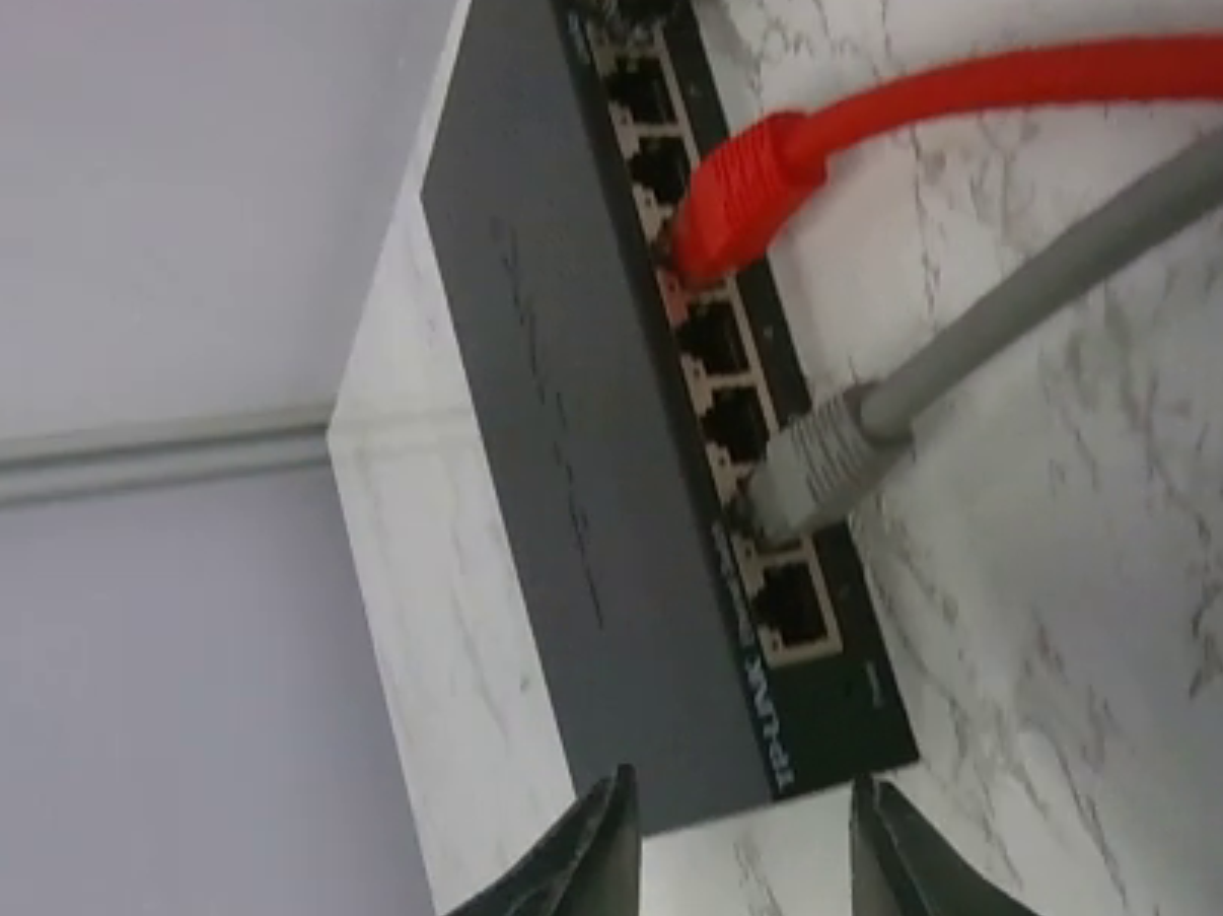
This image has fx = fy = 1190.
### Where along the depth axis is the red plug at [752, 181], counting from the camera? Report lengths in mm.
Estimated at 162 millimetres.

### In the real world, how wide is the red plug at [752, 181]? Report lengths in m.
I'd say 0.015 metres.

